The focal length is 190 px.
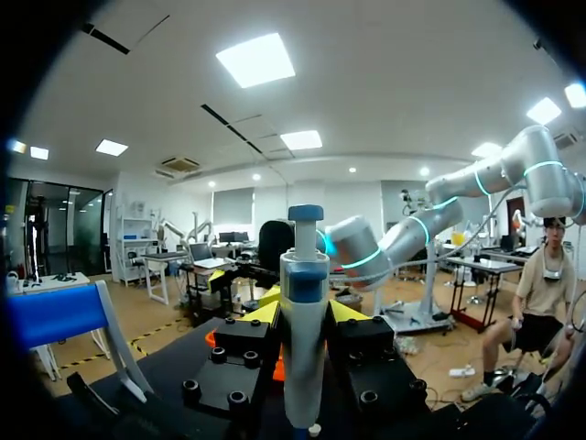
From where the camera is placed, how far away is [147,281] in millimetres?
2449

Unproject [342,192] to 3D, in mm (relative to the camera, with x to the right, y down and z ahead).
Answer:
(1103, -990, 5130)

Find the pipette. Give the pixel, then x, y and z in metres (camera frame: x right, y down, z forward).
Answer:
(302, 330), at (0.000, 0.060, 0.105)

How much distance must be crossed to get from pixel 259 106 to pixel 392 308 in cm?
296.5

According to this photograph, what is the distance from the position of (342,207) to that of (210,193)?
4.382m

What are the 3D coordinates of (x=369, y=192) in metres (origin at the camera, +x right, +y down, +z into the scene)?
(1.835, -0.998, 5.027)

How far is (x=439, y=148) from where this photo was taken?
8.862 ft

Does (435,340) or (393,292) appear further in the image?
(393,292)

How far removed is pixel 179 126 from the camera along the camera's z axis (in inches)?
81.36

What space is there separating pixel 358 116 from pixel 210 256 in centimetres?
268.4

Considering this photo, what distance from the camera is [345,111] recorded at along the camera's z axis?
2129 mm

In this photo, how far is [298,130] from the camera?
2.671 m

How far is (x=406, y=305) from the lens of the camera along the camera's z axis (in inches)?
82.47

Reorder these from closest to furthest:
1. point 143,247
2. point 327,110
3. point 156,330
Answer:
1. point 156,330
2. point 327,110
3. point 143,247

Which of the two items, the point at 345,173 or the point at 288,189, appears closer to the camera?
the point at 345,173

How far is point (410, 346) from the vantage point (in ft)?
4.402

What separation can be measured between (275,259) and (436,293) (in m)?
3.545

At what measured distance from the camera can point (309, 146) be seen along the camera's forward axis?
3.123 metres
